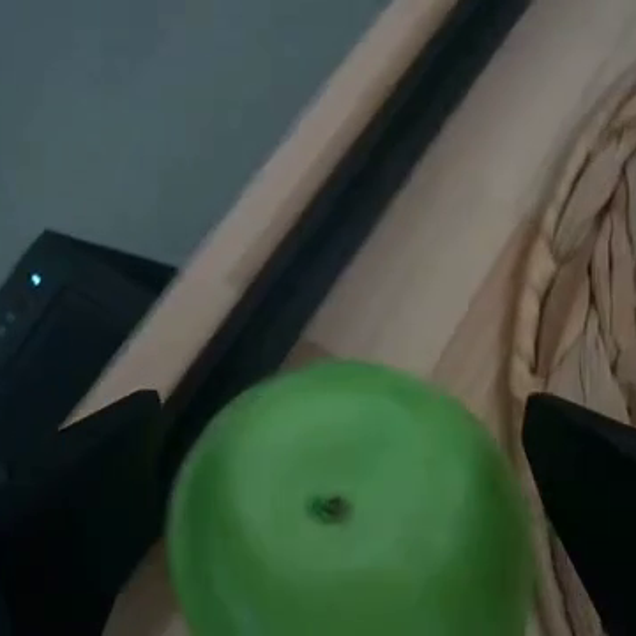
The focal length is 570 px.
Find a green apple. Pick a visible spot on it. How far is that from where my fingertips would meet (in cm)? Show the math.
Where the fingertips would meet: pixel (356, 424), depth ≈ 11.0 cm
Green apple: pixel (352, 529), depth ≈ 8.0 cm
Forward = object depth - fingertip depth = 8.0 - 11.0 = -3.0 cm
Right of the fingertips ≈ -0.3 cm
Down from the fingertips ≈ 1.0 cm
Straight-line distance = √(forward² + right² + down²) = √((-3.0)² + (-0.3)² + 1.0²) = 3.2 cm
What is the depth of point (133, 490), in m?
0.090
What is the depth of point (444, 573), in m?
0.079
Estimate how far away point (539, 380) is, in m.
0.173
